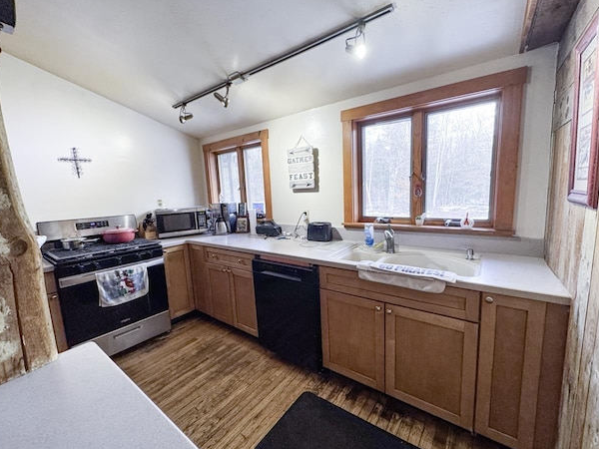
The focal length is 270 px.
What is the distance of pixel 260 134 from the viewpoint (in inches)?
113

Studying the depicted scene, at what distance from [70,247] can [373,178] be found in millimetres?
2672

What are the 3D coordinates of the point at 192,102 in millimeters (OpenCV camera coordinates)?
(-1028, -1175, 2622)

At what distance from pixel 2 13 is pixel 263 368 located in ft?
7.16

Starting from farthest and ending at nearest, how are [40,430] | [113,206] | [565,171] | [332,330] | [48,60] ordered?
[113,206], [48,60], [332,330], [565,171], [40,430]

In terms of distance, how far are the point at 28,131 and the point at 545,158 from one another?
3833 millimetres

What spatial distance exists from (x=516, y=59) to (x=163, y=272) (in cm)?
308

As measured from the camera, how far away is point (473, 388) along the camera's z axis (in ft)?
4.38

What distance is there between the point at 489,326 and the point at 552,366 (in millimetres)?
264

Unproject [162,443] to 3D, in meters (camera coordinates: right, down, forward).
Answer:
(-0.24, 0.39, 0.48)

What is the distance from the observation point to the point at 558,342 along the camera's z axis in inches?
44.2

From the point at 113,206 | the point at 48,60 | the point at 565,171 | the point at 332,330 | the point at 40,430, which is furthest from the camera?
the point at 113,206

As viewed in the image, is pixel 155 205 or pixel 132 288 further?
pixel 155 205

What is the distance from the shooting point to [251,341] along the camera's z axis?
2425mm

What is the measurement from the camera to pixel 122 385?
0.63 m

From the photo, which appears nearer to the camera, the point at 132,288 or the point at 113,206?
the point at 132,288

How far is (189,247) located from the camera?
2.85 meters

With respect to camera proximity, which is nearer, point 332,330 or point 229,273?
point 332,330

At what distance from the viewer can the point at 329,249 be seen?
6.78ft

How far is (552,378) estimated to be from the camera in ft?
3.77

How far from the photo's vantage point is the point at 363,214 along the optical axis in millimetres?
2332

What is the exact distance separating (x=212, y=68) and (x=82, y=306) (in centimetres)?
208

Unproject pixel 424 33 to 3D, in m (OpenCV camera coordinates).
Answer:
(0.69, -1.05, 1.47)
